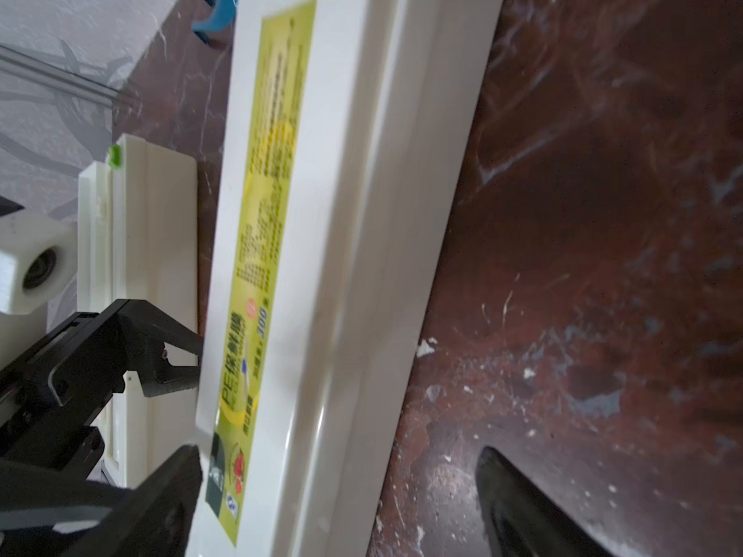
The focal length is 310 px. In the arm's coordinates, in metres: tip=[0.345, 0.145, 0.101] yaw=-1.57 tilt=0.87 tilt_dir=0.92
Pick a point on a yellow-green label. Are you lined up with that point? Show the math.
Yellow-green label: pixel (286, 29)
Spot straight below the gripper: (459, 387)
Gap right in the image ≈ -0.028 m
Gap up in the image ≈ 0.139 m
Image right, in the arm's axes = (cos(yaw), sin(yaw)) = (cos(-1.57), sin(-1.57)) = (0.001, -1.000)
Image up, in the arm's axes = (-sin(yaw), cos(yaw)) = (1.000, 0.001)
Move = gap right * image right + gap up * image up = -0.028 * (0.001, -1.000) + 0.139 * (1.000, 0.001) = (0.139, 0.028) m
Target = tip + move = (0.345, 0.145) + (0.139, 0.028) = (0.484, 0.173) m
Distance to move = sqrt(0.139^2 + 0.028^2) = 0.142 m
Lined up (within 0.02 m)? 0.142 >= 0.02, so no
